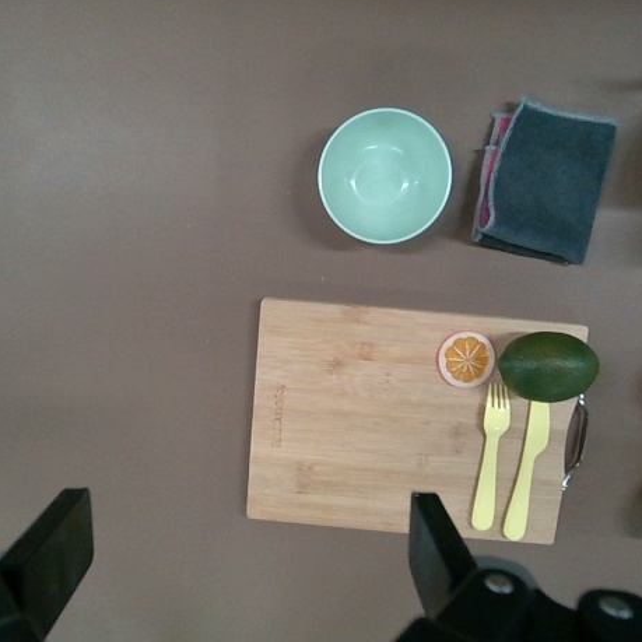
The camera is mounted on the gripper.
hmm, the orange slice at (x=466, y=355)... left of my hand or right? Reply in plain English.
Relative to my fingers, the orange slice at (x=466, y=355) is on my right.
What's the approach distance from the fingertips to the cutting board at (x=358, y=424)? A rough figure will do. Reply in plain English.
Along the gripper's pointing direction, the cutting board at (x=358, y=424) lies ahead of the fingertips by 39 cm.
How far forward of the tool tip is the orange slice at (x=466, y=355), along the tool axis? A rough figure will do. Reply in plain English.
The along-axis distance from the fingertips to the orange slice at (x=466, y=355) works out to 38 cm.
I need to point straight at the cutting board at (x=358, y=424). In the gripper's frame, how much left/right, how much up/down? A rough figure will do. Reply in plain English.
The alignment correction needed for the cutting board at (x=358, y=424) in the gripper's frame is 8 cm right and 11 cm down.
